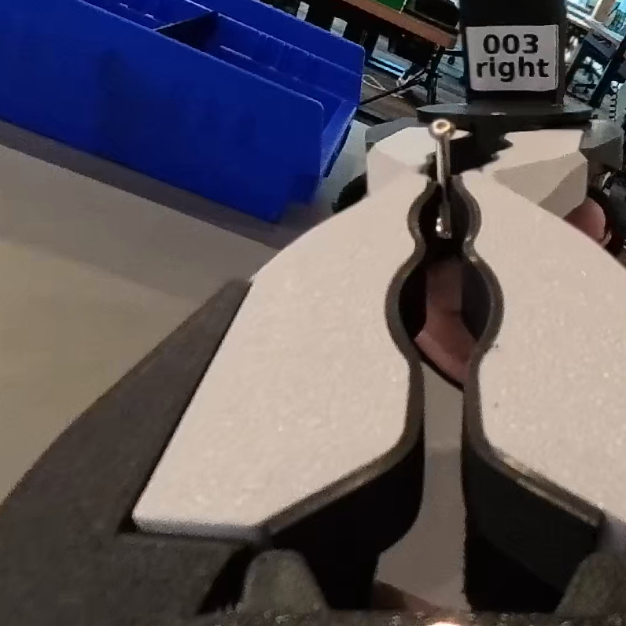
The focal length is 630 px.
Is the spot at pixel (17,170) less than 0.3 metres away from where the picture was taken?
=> no
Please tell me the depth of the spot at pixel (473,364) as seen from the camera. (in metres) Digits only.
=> 0.080
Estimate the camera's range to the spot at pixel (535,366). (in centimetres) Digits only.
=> 7.8
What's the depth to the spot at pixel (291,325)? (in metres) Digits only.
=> 0.091
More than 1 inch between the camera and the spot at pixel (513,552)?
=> yes
